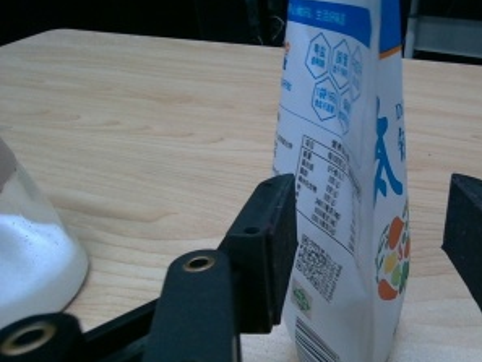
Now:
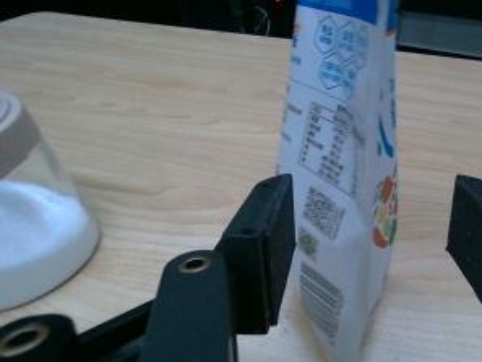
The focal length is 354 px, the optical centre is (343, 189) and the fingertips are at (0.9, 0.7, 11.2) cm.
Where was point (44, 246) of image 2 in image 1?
[22, 286]
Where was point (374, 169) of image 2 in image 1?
[376, 216]
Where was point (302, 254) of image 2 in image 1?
[296, 308]
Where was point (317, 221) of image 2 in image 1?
[311, 275]
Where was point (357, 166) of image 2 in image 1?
[354, 217]
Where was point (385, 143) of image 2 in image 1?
[392, 180]
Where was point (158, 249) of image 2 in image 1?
[149, 285]
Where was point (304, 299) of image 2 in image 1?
[300, 356]
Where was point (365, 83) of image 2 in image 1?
[362, 118]
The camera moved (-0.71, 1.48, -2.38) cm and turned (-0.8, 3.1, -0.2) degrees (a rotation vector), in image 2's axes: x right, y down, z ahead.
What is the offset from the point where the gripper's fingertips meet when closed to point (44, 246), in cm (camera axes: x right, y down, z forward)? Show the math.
Same point in image 1: (22, 286)
Lens distortion: small
With the camera's turn undone = (22, 286) rotated by (0.8, -3.1, 0.2) degrees = (-14, 284)
Disparity in x = -14 − 44 = -58 px
Pixels from centre = -14 − 343 = -357 px
Depth = (focal length × move right − pixels from centre × move ahead) ÷ disparity = (354 × (-0.71) − (-357) × (-2.38)) ÷ (-58) = (-251.34 − 849.66) ÷ (-58) = -1101 ÷ (-58) = 19.0 cm
Right of the camera ≈ -16.2 cm
Down from the camera ≈ 3.1 cm
Offset = (right, down, depth) − fingertips = (-16.2, 3.1, 19.0) − (0.9, 0.7, 11.2) = (-17.1, 2.4, 7.8) cm
Between the fingers? no
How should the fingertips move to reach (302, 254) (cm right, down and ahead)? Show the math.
Same point in image 1: (296, 308)
Lens distortion: small
With the camera's turn undone = (296, 308) rotated by (0.8, -3.1, 0.2) degrees = (276, 303)
Disparity in y = 303 − 254 = 49 px
Pixels from centre = 303 − 189 = 114 px
Depth = (focal length × move down − pixels from centre × move ahead) ÷ disparity = (354 × 1.48 − 114 × (-2.38)) ÷ 49 = (523.92 − (-271.32)) ÷ 49 = 795.24 ÷ 49 = 16.2 cm
Right of the camera = (x − centre x) × depth ÷ focal length = (302 − 343) × 16.2 ÷ 354 = -1.9 cm
Down from the camera = (y − centre y) × depth ÷ focal length = (254 − 189) × 16.2 ÷ 354 = 3.0 cm
Offset = (right, down, depth) − fingertips = (-1.9, 3.0, 16.2) − (0.9, 0.7, 11.2) = (-2.8, 2.3, 5.0) cm
Between the fingers? no
